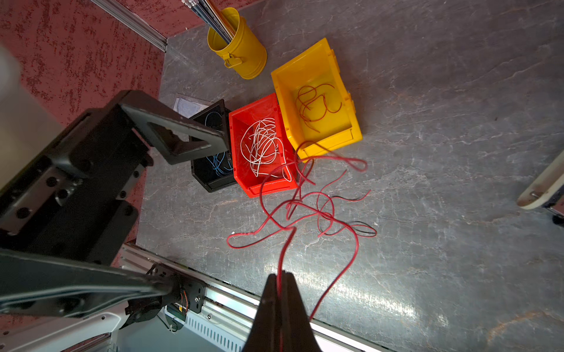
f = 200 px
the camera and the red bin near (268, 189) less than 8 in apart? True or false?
false
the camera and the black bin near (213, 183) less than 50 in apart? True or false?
true
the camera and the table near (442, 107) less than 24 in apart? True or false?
true
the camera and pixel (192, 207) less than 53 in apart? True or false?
true
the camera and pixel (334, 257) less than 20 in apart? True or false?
true
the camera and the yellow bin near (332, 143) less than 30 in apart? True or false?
true
